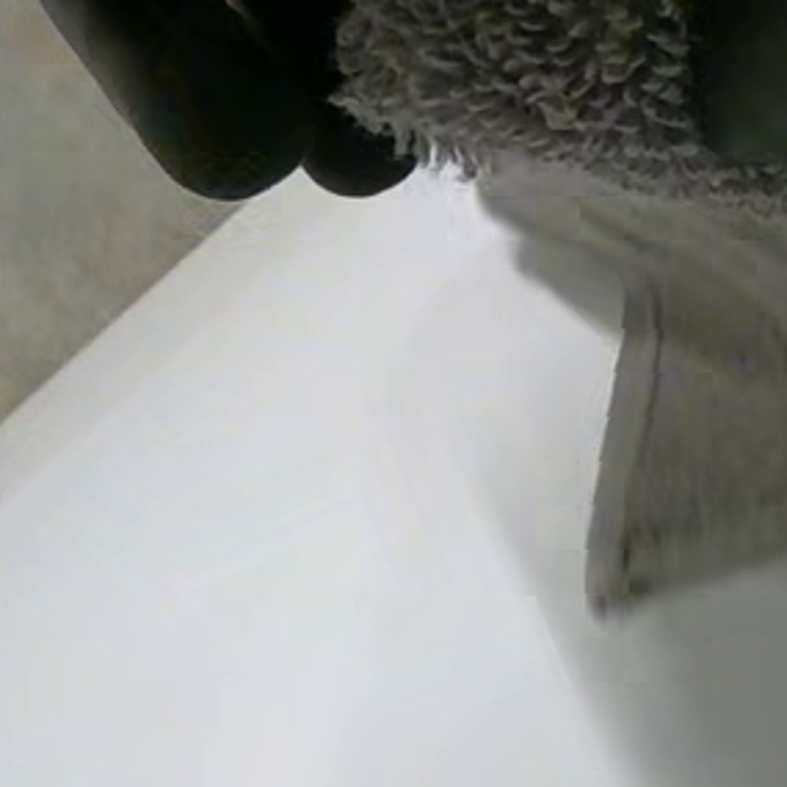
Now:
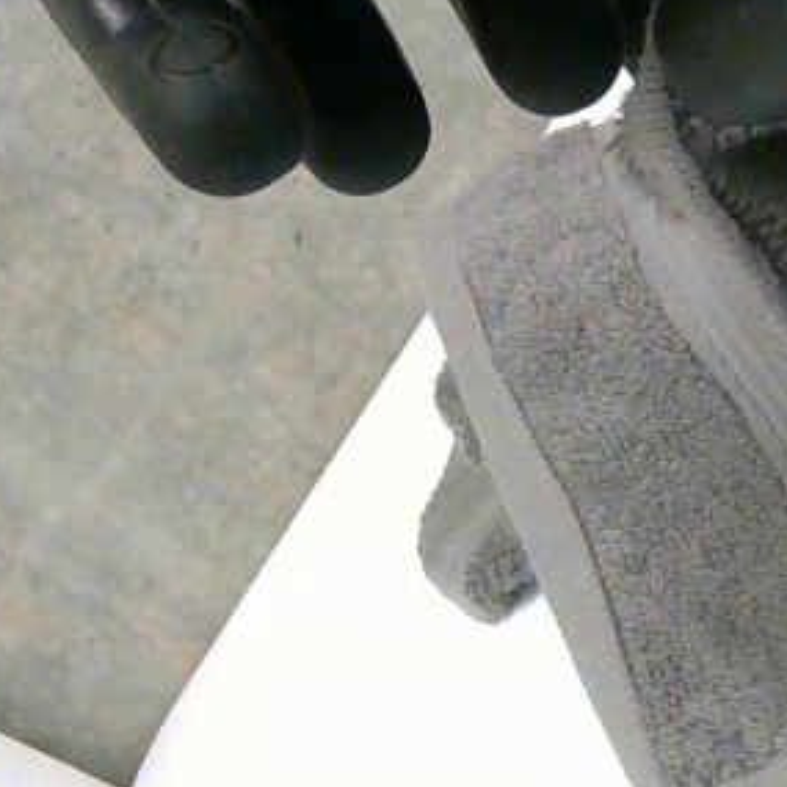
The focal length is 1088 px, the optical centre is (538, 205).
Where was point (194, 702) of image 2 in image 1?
[9, 440]
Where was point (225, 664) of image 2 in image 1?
[47, 413]
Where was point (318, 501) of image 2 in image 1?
[174, 284]
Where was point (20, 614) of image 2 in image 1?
out of view
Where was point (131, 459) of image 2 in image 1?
out of view
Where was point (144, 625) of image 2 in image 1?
out of view
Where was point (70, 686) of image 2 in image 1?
out of view
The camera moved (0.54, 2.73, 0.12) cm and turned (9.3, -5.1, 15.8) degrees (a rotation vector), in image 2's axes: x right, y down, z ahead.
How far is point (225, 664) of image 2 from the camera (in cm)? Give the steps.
In image 1: (47, 413)
Lens distortion: small
Corrected for the turn = (47, 413) rotated by (-9.3, 5.1, -15.8) degrees = (235, 709)
Disparity in y = 709 - 664 = 45 px
Pixels from centre = 709 - 205 = 504 px
Depth = (focal length × move down - pixels from centre × move ahead) / disparity = (1088 × 2.73 - 504 × 0.12) / 45 = (2970.24 - 60.48) / 45 = 2909.76 / 45 = 64.7 cm
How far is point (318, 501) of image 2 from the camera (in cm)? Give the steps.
In image 1: (174, 284)
Lens distortion: small
Corrected for the turn = (174, 284) rotated by (-9.3, 5.1, -15.8) degrees = (328, 544)
Disparity in y = 544 - 501 = 43 px
Pixels from centre = 544 - 205 = 339 px
Depth = (focal length × move down - pixels from centre × move ahead) / disparity = (1088 × 2.73 - 339 × 0.12) / 43 = (2970.24 - 40.68) / 43 = 2929.56 / 43 = 68.1 cm
